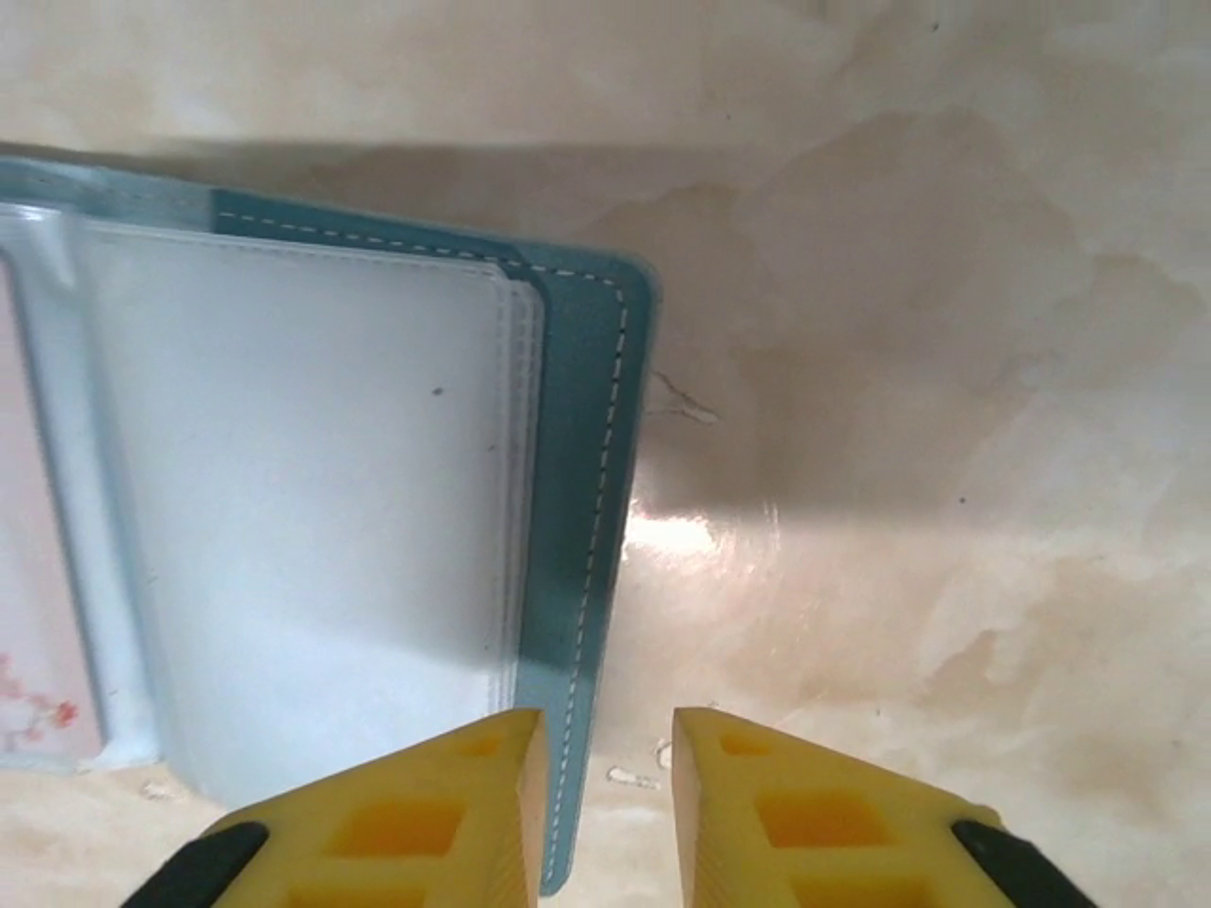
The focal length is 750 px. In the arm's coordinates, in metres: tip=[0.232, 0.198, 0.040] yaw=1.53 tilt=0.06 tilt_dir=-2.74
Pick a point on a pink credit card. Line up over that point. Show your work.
Pink credit card: at (48, 710)
Where the gripper would land: (613, 592)
Error right in the image ≈ -0.093 m
Error up in the image ≈ -0.016 m
Image right, in the arm's axes = (cos(yaw), sin(yaw)) = (cos(1.53), sin(1.53)) = (0.041, 0.999)
Image up, in the arm's axes = (-sin(yaw), cos(yaw)) = (-0.999, 0.041)
Move = error right · image right + error up · image up = -0.093 · (0.041, 0.999) + (-0.016) · (-0.999, 0.041) = (0.012, -0.094) m
Target = tip + move = (0.232, 0.198) + (0.012, -0.094) = (0.244, 0.104) m
Distance to move = √(0.012² + (-0.094)²) = 0.095 m
Already lined up (within 0.02 m)? 0.095 ≥ 0.02, so no
